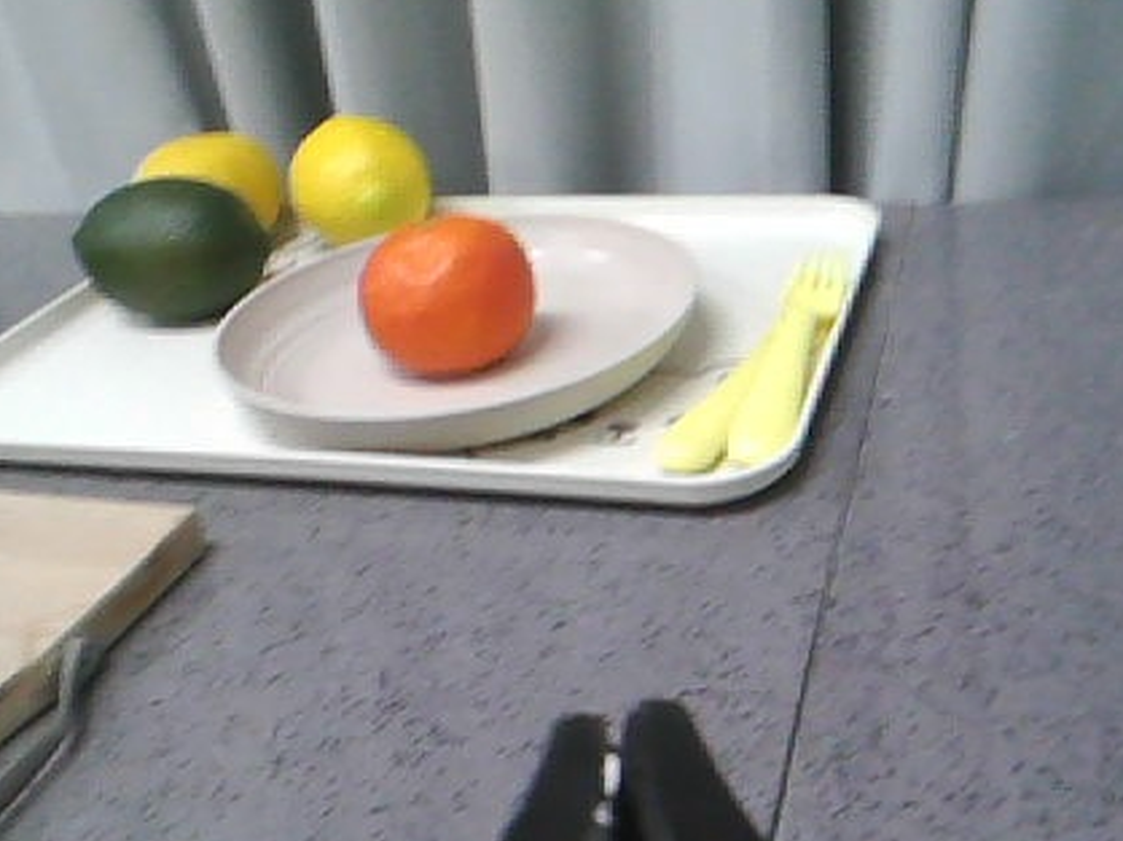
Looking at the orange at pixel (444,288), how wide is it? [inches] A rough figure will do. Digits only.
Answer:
3
